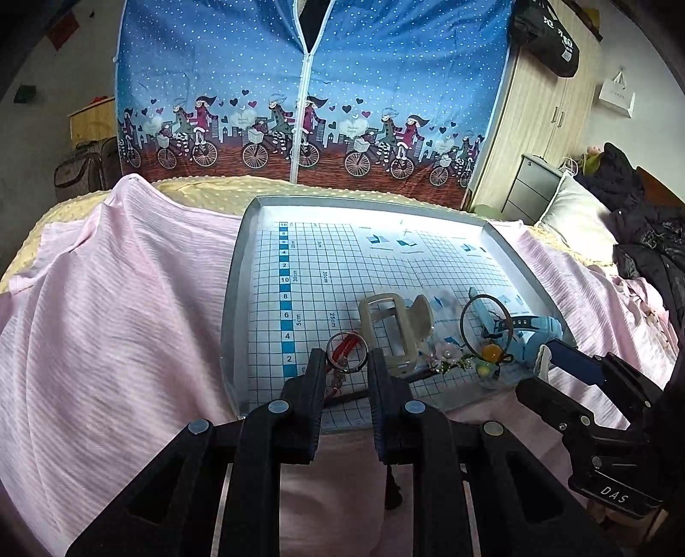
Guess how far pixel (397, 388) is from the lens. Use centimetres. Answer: 8.9 centimetres
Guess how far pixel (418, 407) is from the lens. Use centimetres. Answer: 7.6 centimetres
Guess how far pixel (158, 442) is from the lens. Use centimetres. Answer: 10.5 centimetres
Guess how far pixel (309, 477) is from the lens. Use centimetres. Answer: 12.8 centimetres
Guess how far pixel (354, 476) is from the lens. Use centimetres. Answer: 13.4 centimetres
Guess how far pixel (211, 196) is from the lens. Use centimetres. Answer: 32.1 centimetres
